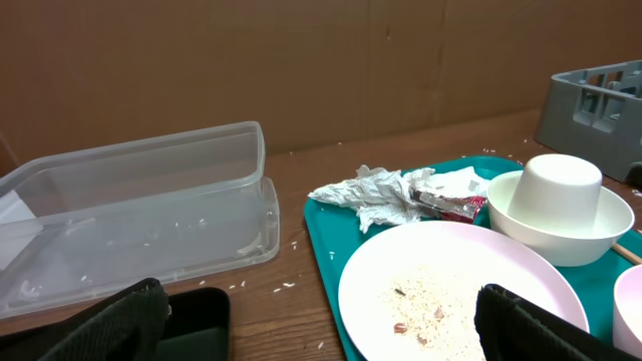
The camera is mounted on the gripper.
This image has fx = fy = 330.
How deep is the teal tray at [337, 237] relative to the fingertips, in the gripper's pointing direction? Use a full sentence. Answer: To be level with the teal tray, the gripper must still advance 9.5 in.
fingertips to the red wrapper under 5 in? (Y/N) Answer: N
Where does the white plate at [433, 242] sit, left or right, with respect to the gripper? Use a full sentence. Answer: In this image, the white plate sits on the gripper's right.
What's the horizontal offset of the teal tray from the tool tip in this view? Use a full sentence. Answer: Relative to the jaws, the side-to-side position of the teal tray is 0.7 in right.
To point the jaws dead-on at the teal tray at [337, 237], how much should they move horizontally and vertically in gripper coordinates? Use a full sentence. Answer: To line the gripper up with the teal tray at [337, 237] in its own frame, it should move 0.7 in right and 6.0 in down.
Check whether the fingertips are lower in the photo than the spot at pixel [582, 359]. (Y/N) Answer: N.
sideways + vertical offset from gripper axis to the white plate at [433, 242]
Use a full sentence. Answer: To line the gripper up with the white plate at [433, 242] in its own frame, it should move 4.5 in right and 5.0 in down.
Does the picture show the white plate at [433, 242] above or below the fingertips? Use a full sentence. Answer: In the picture, the white plate at [433, 242] is above the fingertips.
